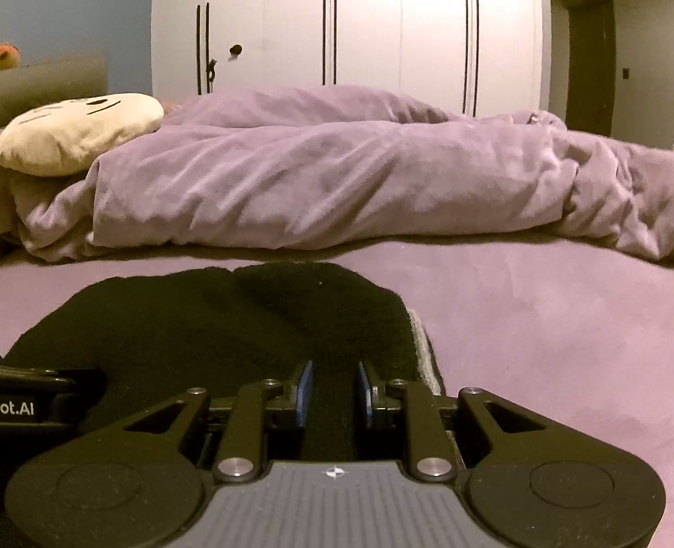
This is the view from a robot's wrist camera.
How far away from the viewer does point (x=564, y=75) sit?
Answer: 2.41 metres
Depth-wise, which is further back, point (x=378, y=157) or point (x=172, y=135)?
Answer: point (x=172, y=135)
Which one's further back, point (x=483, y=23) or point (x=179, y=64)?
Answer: point (x=179, y=64)
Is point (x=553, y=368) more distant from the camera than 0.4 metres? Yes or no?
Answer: no
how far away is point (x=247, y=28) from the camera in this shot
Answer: 1.56 metres
